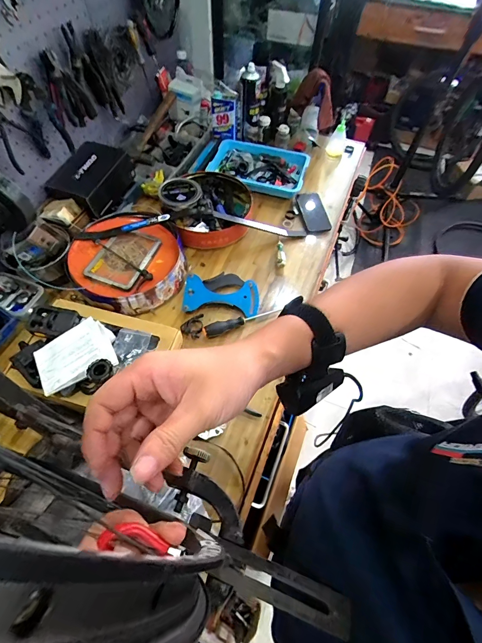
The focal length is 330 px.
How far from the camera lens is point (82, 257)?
834mm

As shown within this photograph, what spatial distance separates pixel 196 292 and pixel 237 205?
42.7 cm

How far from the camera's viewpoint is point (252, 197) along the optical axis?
42.65 inches

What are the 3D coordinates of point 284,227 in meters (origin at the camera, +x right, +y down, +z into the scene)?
(0.140, -0.299, 1.051)

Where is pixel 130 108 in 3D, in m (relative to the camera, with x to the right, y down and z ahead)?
(-0.355, -0.687, 1.065)

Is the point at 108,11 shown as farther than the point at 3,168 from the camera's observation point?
Yes

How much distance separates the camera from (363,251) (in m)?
2.131

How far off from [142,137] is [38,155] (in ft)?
1.210

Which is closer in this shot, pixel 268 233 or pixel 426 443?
pixel 426 443

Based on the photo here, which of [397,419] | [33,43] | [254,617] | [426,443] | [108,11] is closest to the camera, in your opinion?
[426,443]

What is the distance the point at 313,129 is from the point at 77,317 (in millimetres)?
1155

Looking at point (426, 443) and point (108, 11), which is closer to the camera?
point (426, 443)

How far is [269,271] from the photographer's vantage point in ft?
3.092

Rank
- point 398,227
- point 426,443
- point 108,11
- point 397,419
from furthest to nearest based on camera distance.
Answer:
point 398,227
point 108,11
point 397,419
point 426,443

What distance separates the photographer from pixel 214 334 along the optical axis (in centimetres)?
80.4

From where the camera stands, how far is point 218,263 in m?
0.969

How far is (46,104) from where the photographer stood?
0.776m

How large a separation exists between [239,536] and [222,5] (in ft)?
4.914

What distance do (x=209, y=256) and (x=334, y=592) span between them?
818 mm

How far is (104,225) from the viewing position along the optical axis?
35.75 inches

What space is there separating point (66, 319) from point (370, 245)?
193.4 cm

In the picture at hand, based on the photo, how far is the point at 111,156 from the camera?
96.3 cm

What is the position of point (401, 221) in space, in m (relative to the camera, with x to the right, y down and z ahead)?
(1.092, -0.677, 2.242)
